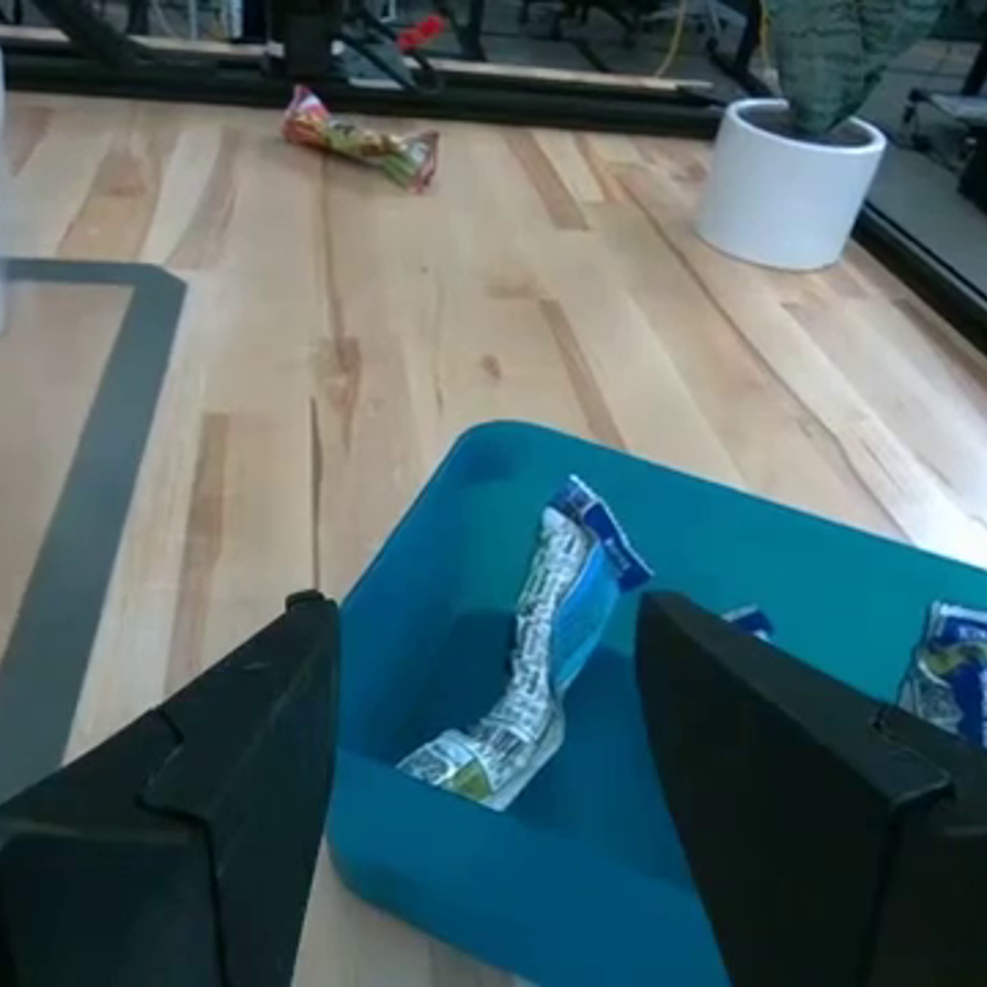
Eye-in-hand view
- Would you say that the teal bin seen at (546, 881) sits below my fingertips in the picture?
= yes
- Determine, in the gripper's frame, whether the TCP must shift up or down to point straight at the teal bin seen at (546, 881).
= down
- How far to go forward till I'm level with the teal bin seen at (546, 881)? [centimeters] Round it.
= 4
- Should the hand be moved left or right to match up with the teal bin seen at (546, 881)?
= right
